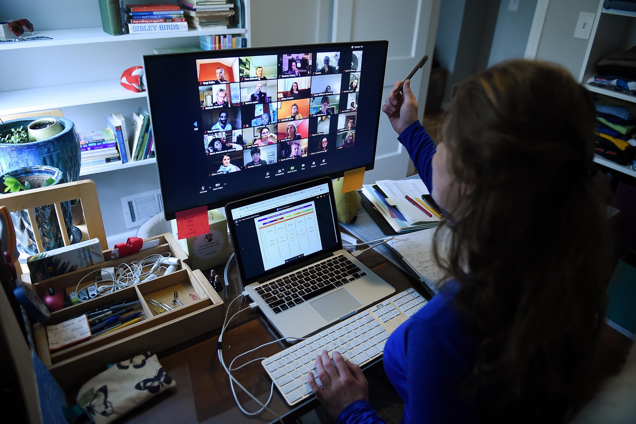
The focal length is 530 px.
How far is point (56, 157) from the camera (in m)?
1.504
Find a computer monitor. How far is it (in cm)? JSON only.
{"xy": [261, 117], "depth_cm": 121.8}
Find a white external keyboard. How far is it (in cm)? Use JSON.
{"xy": [341, 339], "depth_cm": 114.1}
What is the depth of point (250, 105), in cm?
119.0
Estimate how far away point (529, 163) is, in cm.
78.7
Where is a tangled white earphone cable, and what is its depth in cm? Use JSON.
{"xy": [130, 274], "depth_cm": 122.6}
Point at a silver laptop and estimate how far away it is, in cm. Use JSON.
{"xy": [299, 259], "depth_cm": 130.7}
